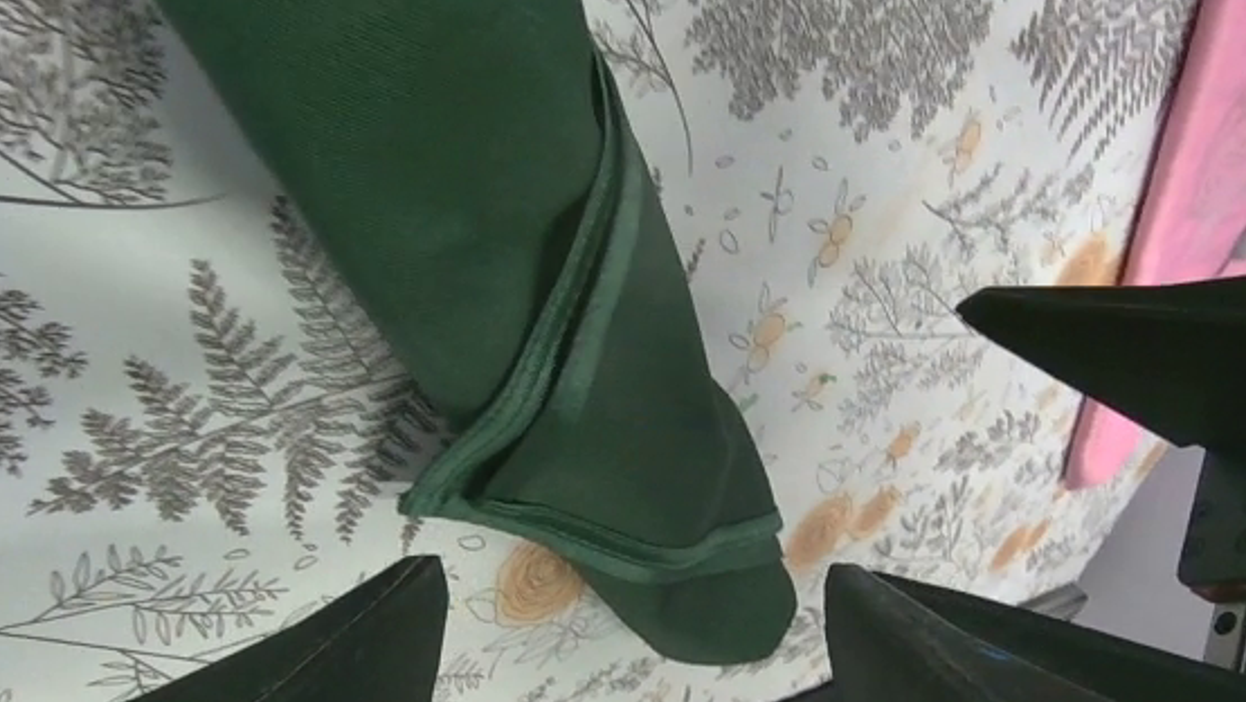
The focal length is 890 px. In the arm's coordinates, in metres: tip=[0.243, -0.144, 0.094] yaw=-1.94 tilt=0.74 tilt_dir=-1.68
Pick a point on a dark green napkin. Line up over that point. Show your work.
Dark green napkin: pixel (414, 77)
Spot straight below the gripper: (468, 440)
Gap right in the picture: about -0.003 m
Gap up in the picture: about 0.073 m
Picture right, in the arm's axes = (cos(yaw), sin(yaw)) = (cos(-1.94), sin(-1.94)) = (-0.361, -0.933)
Picture up, in the arm's axes = (-sin(yaw), cos(yaw)) = (0.933, -0.361)
Move = gap right * picture right + gap up * picture up = -0.003 * (-0.361, -0.933) + 0.073 * (0.933, -0.361) = (0.069, -0.024) m
Goal = tip + move = (0.243, -0.144) + (0.069, -0.024) = (0.312, -0.168) m
Distance to move = sqrt(0.069^2 + (-0.024)^2) = 0.073 m
Lined up already (within 0.02 m)? 0.073 >= 0.02, so no
